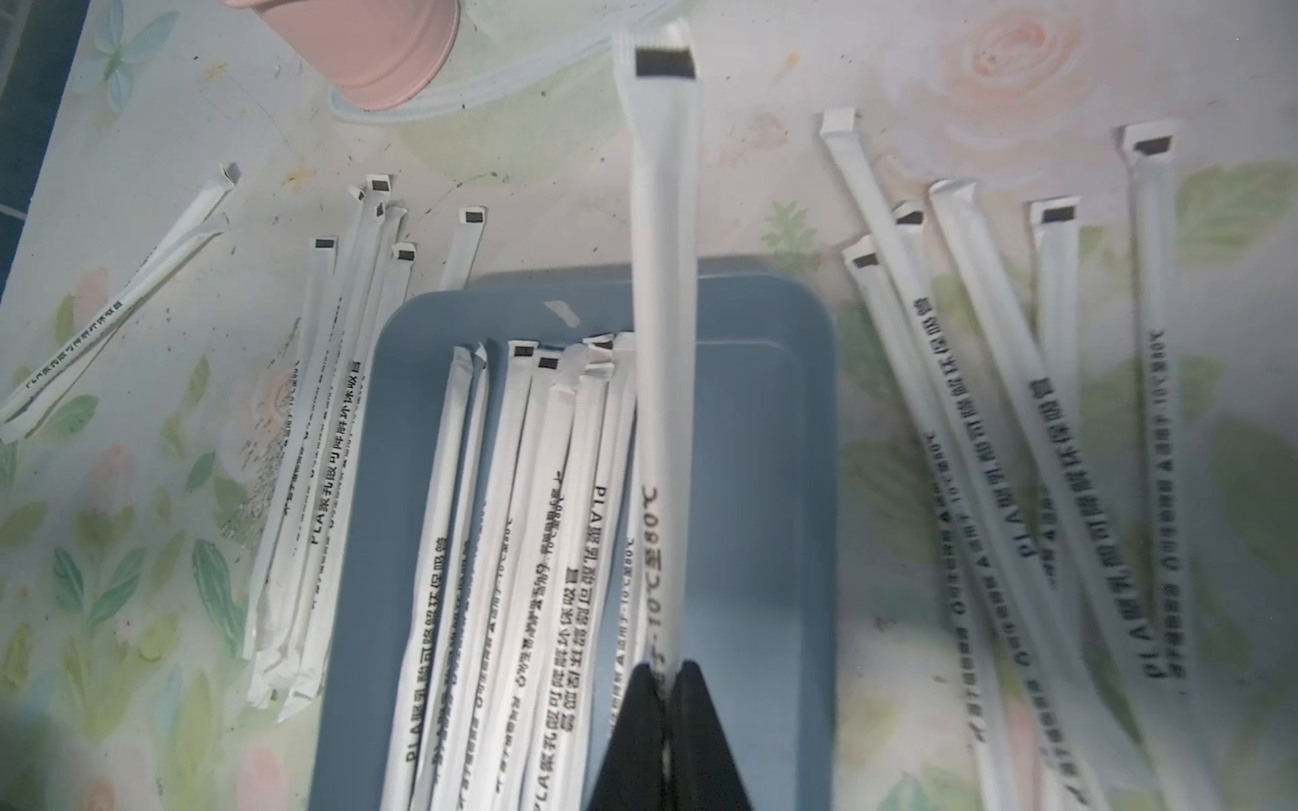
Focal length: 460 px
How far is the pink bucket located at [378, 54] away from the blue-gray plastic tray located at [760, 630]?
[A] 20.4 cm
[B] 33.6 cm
[B]
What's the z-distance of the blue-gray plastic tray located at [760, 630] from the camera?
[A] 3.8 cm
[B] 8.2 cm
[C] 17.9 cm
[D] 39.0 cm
[C]
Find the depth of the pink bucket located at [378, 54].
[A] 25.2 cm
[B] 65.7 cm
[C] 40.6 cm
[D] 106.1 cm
[A]
